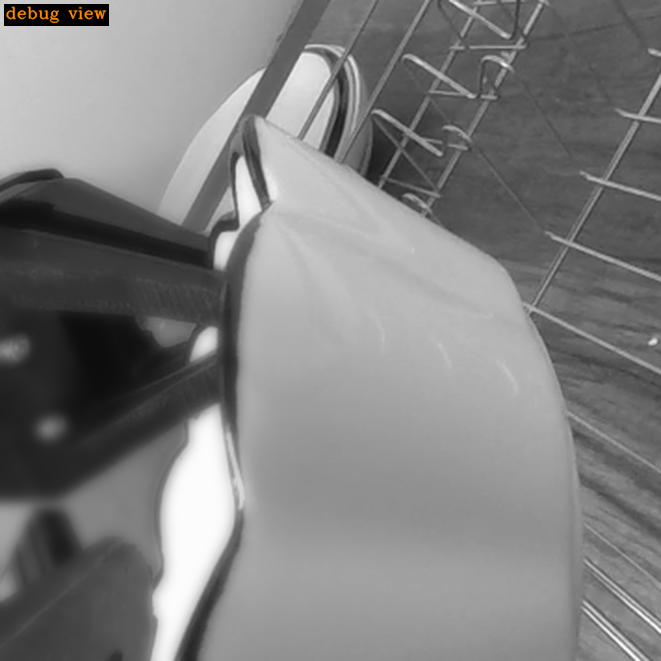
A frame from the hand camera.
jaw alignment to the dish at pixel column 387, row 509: Left 0.1 inches, up 1.0 inches.
